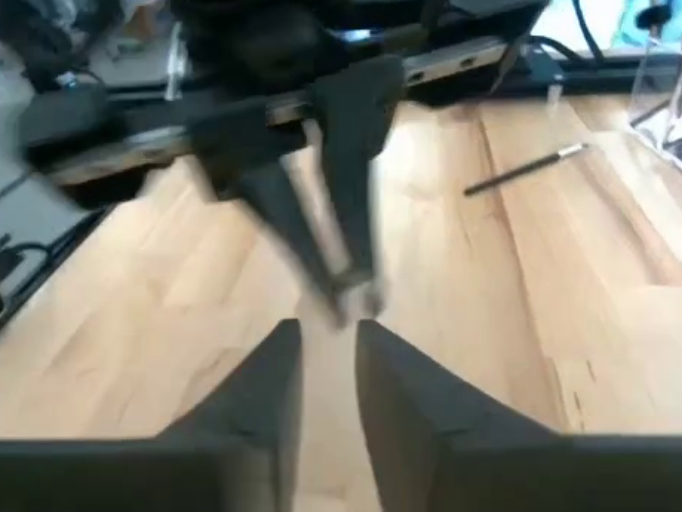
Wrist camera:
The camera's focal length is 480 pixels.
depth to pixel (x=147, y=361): 0.272 m
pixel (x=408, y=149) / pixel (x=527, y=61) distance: 0.211 m
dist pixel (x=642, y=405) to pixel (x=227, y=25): 0.247 m
